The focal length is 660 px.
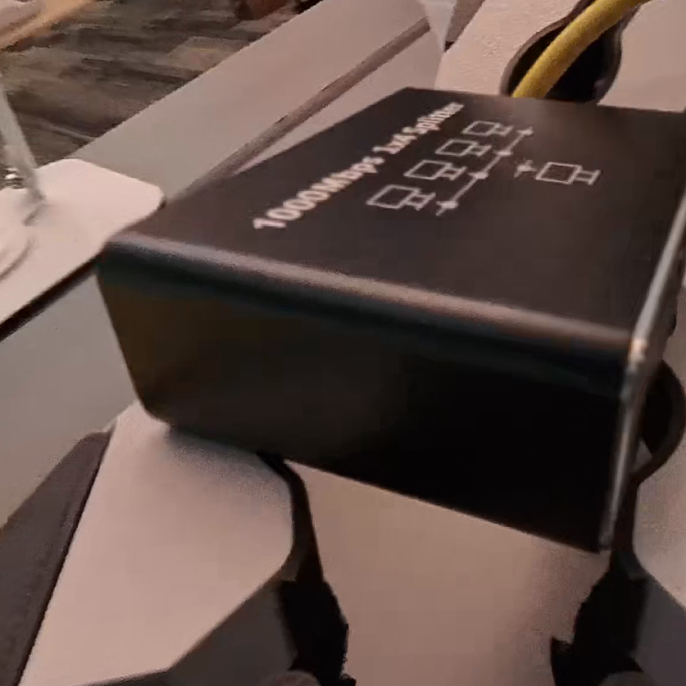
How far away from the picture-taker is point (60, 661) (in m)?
0.071

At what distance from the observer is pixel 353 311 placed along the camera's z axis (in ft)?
0.220

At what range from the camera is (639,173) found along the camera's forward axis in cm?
8.7

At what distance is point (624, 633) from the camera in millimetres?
70

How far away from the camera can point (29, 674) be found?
70mm

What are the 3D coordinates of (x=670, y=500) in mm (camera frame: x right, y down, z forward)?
(40, 19, 73)

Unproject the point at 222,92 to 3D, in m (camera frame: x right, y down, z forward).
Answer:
(-0.089, -0.210, 0.578)

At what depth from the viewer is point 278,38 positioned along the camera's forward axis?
0.634 m

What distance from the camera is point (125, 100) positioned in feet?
9.298

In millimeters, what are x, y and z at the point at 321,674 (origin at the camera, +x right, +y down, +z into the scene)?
(-3, 100, 208)

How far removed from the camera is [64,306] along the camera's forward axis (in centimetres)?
41.7

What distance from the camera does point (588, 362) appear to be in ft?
0.186
